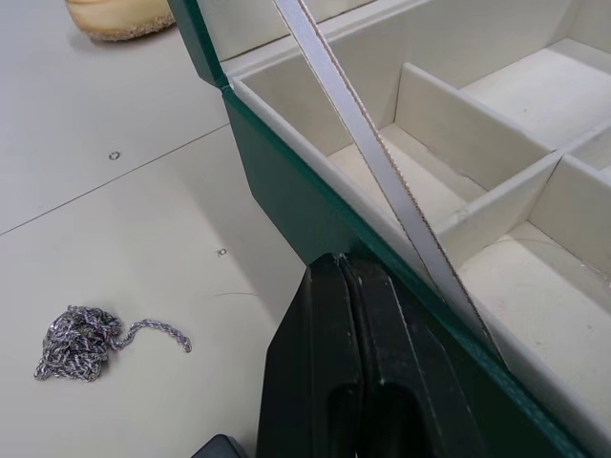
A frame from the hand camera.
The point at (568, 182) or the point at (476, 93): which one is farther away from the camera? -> point at (476, 93)
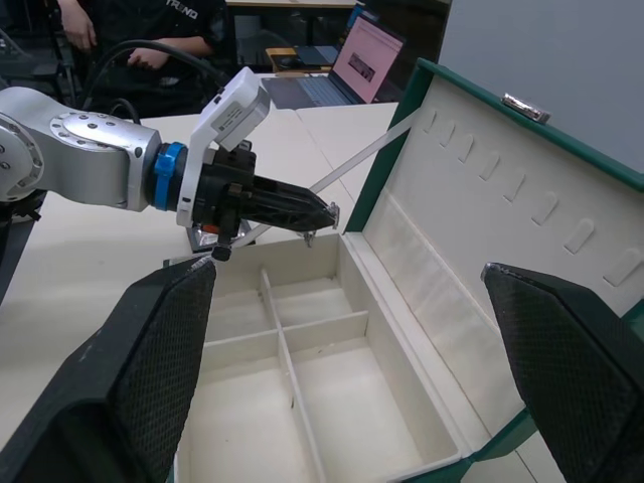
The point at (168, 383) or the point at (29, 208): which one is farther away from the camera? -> point at (29, 208)
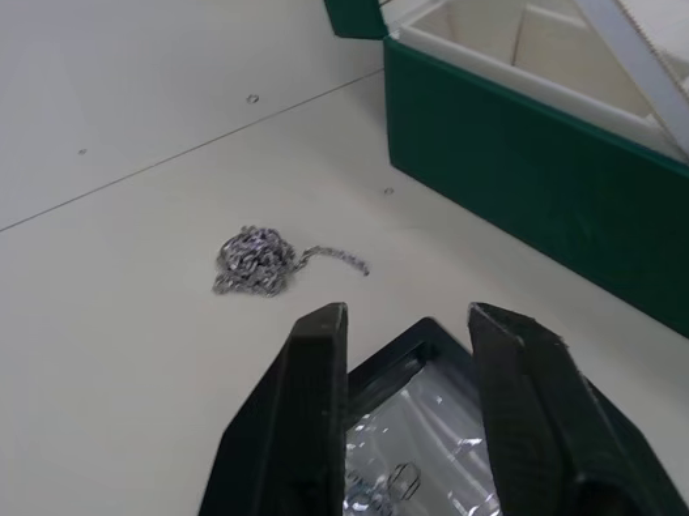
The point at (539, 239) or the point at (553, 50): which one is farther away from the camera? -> point at (553, 50)
